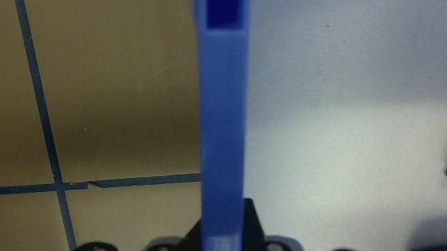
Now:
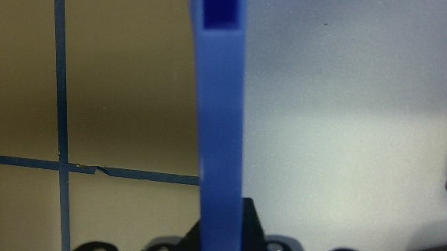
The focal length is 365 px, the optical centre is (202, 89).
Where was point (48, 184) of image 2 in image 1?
[49, 205]
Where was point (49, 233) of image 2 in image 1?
[57, 248]
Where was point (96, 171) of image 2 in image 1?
[89, 185]
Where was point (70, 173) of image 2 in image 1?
[66, 191]
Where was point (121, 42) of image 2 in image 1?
[89, 69]
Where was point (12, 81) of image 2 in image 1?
[0, 119]
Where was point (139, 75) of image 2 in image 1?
[110, 94]
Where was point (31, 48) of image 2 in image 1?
[11, 88]
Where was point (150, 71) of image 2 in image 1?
[119, 89]
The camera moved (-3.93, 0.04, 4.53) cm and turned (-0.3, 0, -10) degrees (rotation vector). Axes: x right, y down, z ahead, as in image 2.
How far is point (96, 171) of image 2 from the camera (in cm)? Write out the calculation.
Same point in image 1: (89, 185)
Lens distortion: small
With the camera's turn undone = (89, 185) rotated by (0.3, 0, 10) degrees = (74, 162)
Disparity in x = 74 - 96 = -22 px
Pixels from centre = 74 - 202 = -128 px
Depth = (focal length * move right - pixels from centre * move ahead) / disparity = (365 * (-3.93) - (-128) * 4.53) / (-22) = (-1434.45 - (-579.84)) / (-22) = -854.61 / (-22) = 38.8 cm
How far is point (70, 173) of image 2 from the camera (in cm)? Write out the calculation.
Same point in image 1: (66, 191)
Lens distortion: small
With the camera's turn undone = (66, 191) rotated by (0.3, 0, 10) degrees = (51, 164)
Disparity in x = 51 - 70 = -19 px
Pixels from centre = 51 - 202 = -151 px
Depth = (focal length * move right - pixels from centre * move ahead) / disparity = (365 * (-3.93) - (-151) * 4.53) / (-19) = (-1434.45 - (-684.03)) / (-19) = -750.42 / (-19) = 39.5 cm
